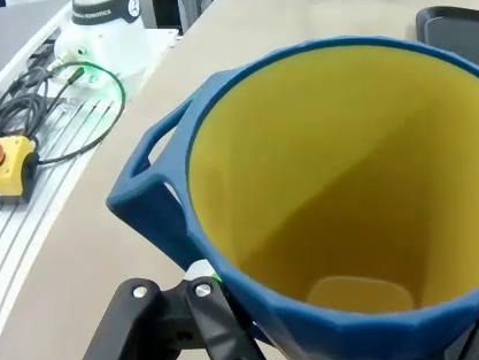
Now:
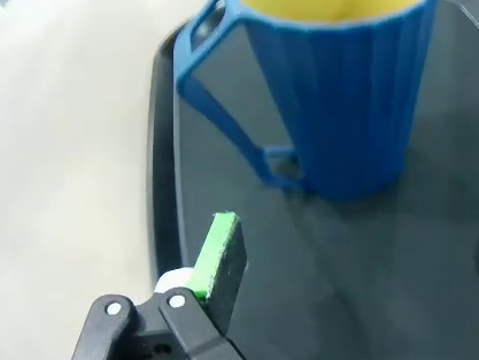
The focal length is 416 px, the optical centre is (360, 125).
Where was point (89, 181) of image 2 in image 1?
out of view
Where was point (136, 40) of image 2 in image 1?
hidden
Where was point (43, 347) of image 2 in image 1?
out of view
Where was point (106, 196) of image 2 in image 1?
out of view
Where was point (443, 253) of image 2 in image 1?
out of view
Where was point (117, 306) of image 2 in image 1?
on the gripper
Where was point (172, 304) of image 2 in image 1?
on the gripper
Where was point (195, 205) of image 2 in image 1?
out of view
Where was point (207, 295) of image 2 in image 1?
on the gripper
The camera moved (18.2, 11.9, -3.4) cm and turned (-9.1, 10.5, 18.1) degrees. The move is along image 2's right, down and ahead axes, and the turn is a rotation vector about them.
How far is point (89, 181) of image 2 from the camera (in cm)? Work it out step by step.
Same point in image 1: out of view, so can't triangulate
Depth: about 23.5 cm
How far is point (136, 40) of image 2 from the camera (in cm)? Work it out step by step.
Same point in image 1: hidden, so can't triangulate
Depth: about 33.7 cm
